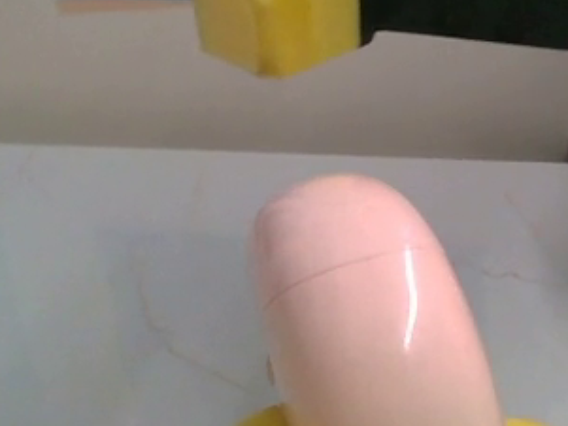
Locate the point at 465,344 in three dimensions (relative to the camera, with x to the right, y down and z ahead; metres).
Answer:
(0.018, 0.013, 0.071)

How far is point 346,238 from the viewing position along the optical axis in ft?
0.24

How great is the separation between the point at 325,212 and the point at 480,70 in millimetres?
631

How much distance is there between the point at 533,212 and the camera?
55.0cm

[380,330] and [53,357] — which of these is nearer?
[380,330]

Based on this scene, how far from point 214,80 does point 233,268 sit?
0.28 m

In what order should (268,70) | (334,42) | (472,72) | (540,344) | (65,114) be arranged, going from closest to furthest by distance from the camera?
(268,70) < (334,42) < (540,344) < (472,72) < (65,114)

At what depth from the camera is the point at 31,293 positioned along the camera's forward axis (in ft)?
1.64

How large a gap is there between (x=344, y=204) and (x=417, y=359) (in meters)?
0.02

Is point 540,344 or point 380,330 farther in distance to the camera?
point 540,344

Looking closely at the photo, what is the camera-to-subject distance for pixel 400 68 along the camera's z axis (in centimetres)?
68.3

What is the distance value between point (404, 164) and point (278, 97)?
0.15 metres

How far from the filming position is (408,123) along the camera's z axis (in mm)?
704

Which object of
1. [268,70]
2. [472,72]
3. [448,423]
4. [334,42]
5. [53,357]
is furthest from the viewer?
[472,72]

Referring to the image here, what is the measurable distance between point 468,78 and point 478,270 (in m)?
0.25

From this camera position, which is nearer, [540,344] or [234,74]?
[540,344]

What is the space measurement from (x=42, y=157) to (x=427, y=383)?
684 millimetres

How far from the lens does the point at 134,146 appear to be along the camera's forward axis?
0.77 meters

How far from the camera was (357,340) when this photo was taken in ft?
0.23

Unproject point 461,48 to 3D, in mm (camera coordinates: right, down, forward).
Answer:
(163, -152, 664)

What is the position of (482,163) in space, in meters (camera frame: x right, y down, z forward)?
(0.176, -0.044, 0.640)

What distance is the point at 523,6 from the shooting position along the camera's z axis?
0.17 meters

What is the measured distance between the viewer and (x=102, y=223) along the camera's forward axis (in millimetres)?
581
